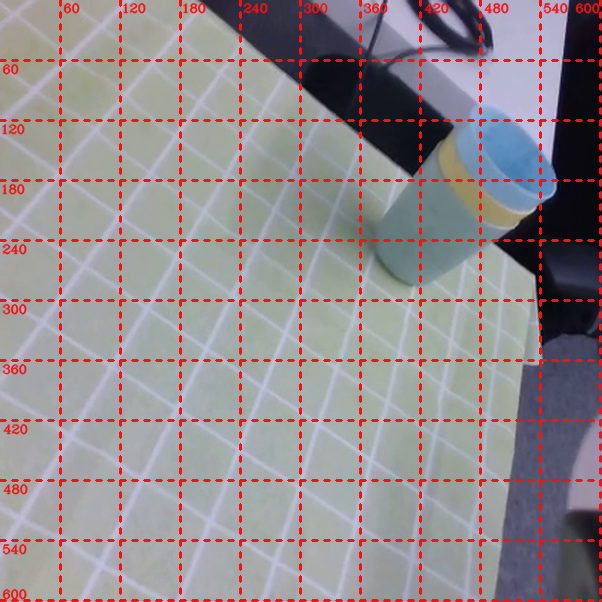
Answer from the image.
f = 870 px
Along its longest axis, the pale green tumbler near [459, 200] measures 12.3 centimeters.
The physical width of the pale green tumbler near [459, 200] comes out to 6.7 centimeters.
